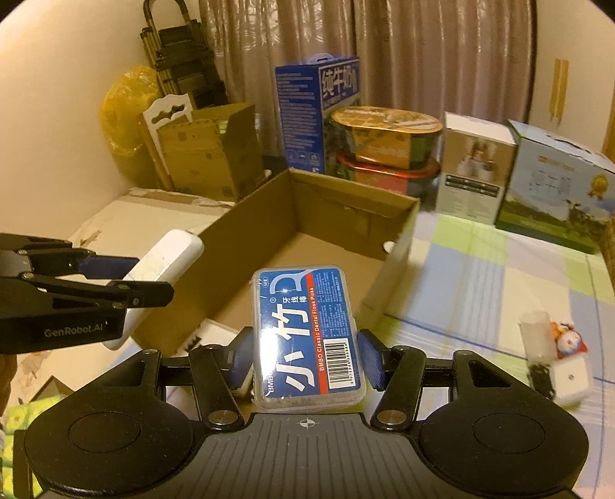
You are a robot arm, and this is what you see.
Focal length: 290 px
Depth-wise, the spot at pixel (123, 228) exceeds the spot at pixel (256, 349) by 101.0 centimeters.
From the viewpoint of this photo, the spot at pixel (437, 370) is 8.2 centimeters away.
The distance from the camera to the spot at pixel (73, 296) is 11.0 centimeters.
The image puts the spot at pixel (174, 156) at a depth of 117.5 centimeters.
The spot at pixel (73, 146) lies at a distance from the spot at pixel (73, 296) of about 153.6 centimeters.
The camera depth at the spot at pixel (520, 101) is 91.1 centimeters.
